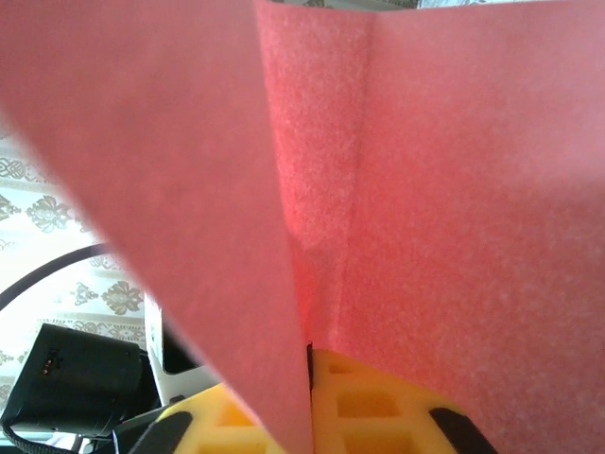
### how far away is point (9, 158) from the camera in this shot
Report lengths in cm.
about 59.2 centimetres

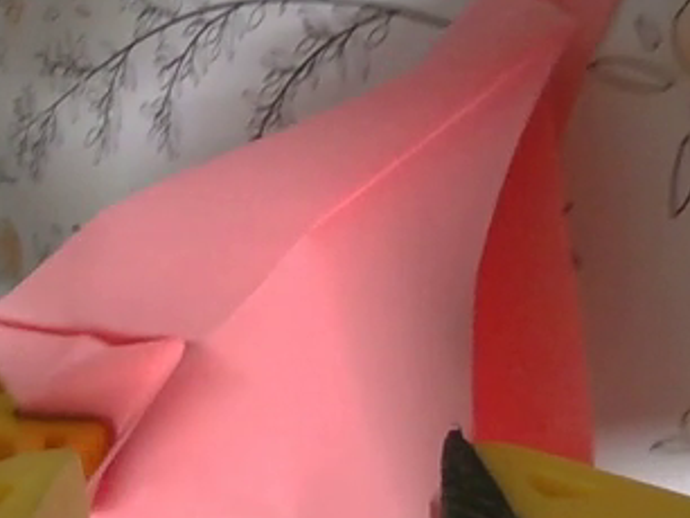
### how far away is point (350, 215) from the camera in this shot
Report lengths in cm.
about 14.3 centimetres

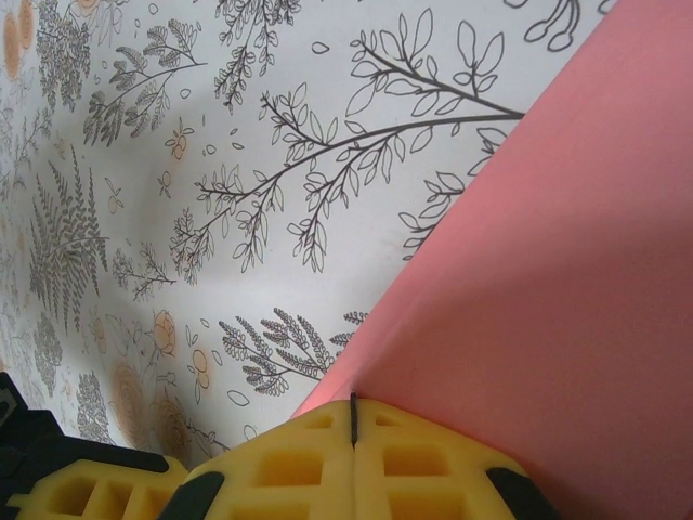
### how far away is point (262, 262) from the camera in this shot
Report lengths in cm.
about 11.5 centimetres

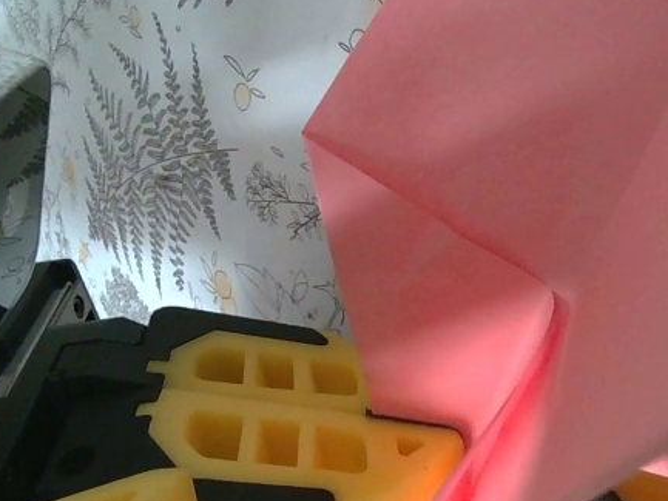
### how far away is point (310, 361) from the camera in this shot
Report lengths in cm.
about 13.2 centimetres

